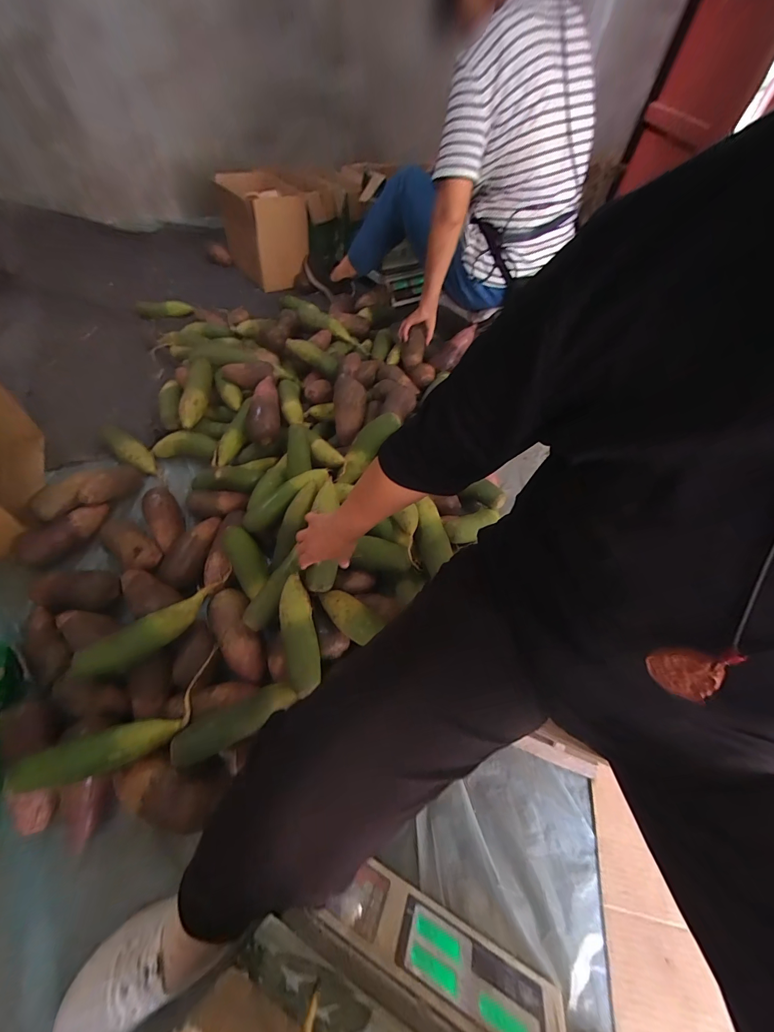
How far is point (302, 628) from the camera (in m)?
0.581
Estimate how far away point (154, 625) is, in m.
0.583
